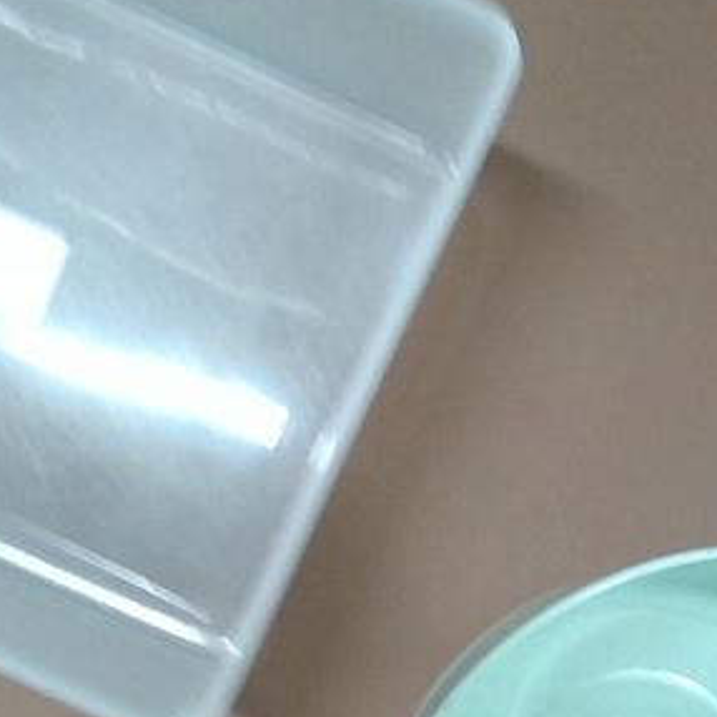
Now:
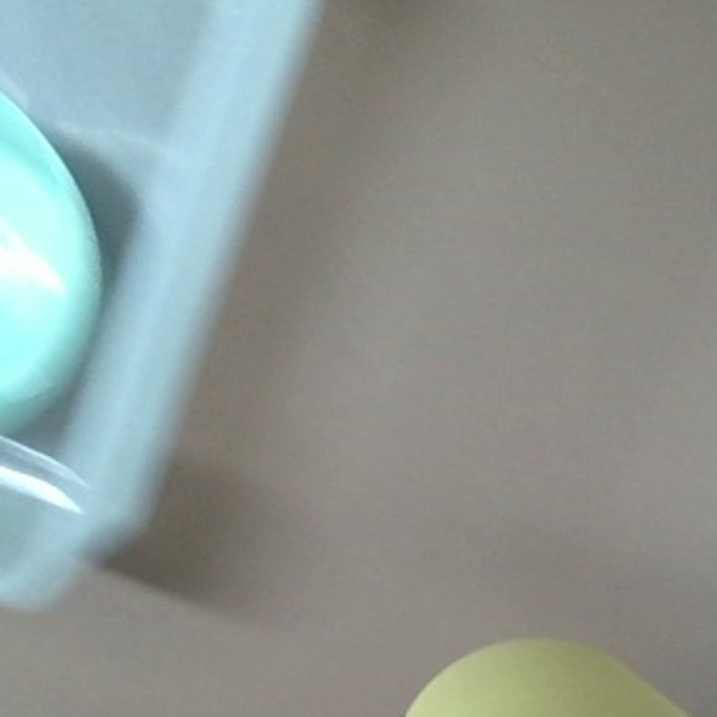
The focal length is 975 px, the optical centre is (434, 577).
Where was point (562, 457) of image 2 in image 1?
hidden
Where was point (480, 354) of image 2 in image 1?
[585, 527]
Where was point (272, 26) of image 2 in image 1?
[423, 220]
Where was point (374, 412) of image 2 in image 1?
[483, 572]
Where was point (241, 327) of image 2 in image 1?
[367, 483]
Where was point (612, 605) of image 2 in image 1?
out of view
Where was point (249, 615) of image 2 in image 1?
out of view
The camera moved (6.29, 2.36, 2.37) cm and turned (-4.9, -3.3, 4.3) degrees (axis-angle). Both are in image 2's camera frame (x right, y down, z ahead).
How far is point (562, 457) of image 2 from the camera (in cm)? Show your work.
Match in image 1: hidden, so can't triangulate
Depth ~ 36.6 cm
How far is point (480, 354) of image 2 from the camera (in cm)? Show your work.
Match in image 1: (585, 527)
Lens distortion: small
Corrected for the turn = (585, 527) rotated by (4.9, 3.3, -4.3) degrees = (637, 428)
Disparity in x = 637 - 480 = 157 px
Pixels from centre = 637 - 434 = 203 px
Depth = (focal length * move right - pixels from centre * move ahead) / disparity = (975 * 6.29 - 203 * 2.37) / 157 = (6132.75 - 481.11) / 157 = 5651.64 / 157 = 36.0 cm
